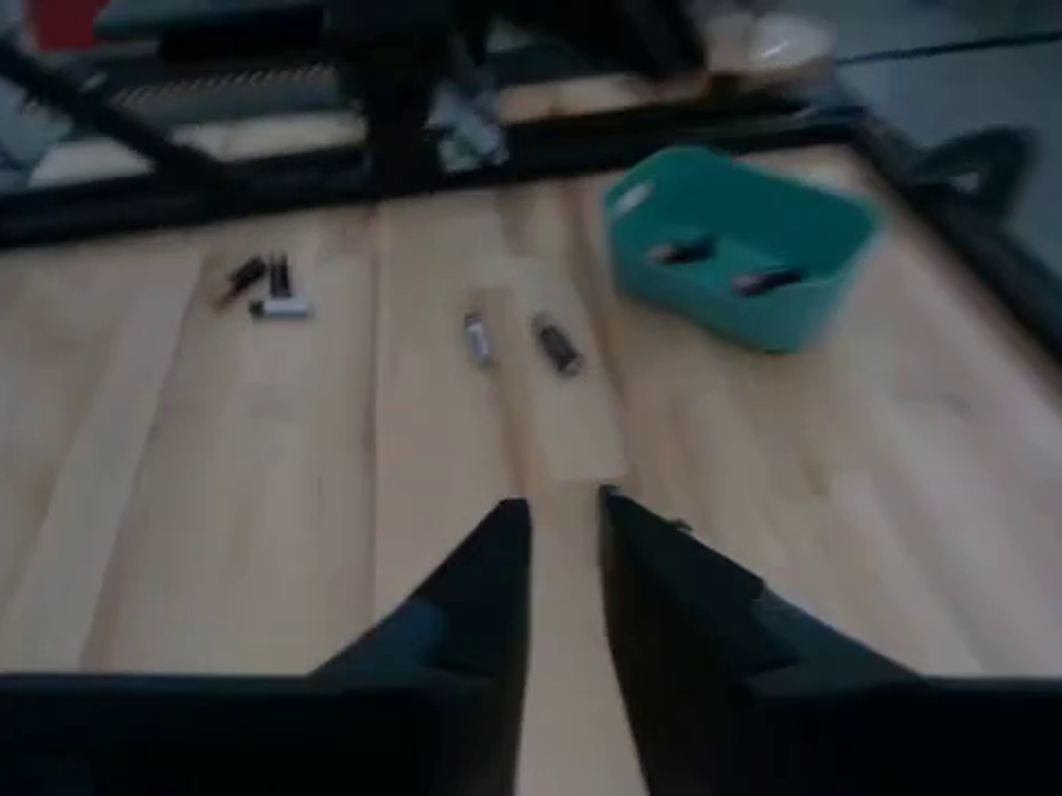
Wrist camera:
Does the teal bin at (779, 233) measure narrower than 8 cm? no
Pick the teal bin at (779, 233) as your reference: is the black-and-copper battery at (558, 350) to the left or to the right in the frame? left
